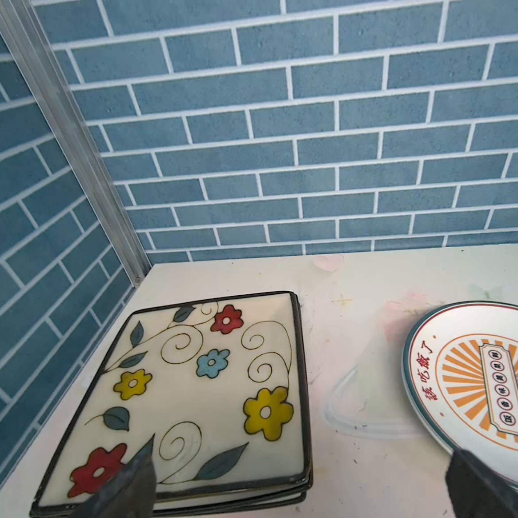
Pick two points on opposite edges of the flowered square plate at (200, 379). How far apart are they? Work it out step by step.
Real size ≈ 23.9 cm
Edge pixels: (74, 416), (307, 397)
Size in the image = √((307 − 74)² + (416 − 397)²) = 234 px
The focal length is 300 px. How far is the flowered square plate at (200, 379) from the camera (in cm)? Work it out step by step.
Distance from the camera = focal length × real size ÷ size in the image = 300 × 23.9 ÷ 234 = 30.6 cm
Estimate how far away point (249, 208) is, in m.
0.49
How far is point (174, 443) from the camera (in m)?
0.28
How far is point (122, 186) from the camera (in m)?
0.48
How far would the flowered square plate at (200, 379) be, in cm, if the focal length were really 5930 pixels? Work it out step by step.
Distance from the camera = focal length × real size ÷ size in the image = 5930 × 23.9 ÷ 234 = 605.7 cm
